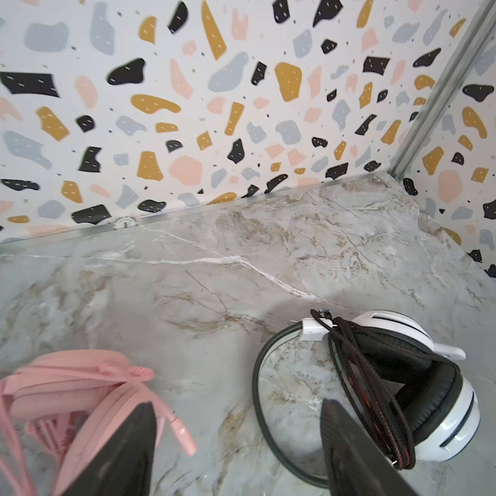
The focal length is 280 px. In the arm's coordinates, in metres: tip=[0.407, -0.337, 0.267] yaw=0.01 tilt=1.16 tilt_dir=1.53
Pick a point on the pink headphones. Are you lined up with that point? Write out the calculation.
Pink headphones: at (63, 387)
Where the gripper would land if lowered vertically: (212, 479)
Offset right in the image ~ -0.132 m
Offset up in the image ~ 0.055 m
Image right, in the arm's axes = (cos(yaw), sin(yaw)) = (cos(0.01), sin(0.01)) = (1.000, 0.010)
Image up, in the arm's axes = (-sin(yaw), cos(yaw)) = (-0.010, 1.000)
Move = offset right * image right + offset up * image up = -0.132 * (1.000, 0.010) + 0.055 * (-0.010, 1.000) = (-0.133, 0.054) m
Goal = tip + move = (0.407, -0.337) + (-0.133, 0.054) = (0.274, -0.283) m
Distance to move = sqrt((-0.133)**2 + 0.054**2) = 0.144 m
Lined up (within 0.02 m)? 0.144 >= 0.02, so no
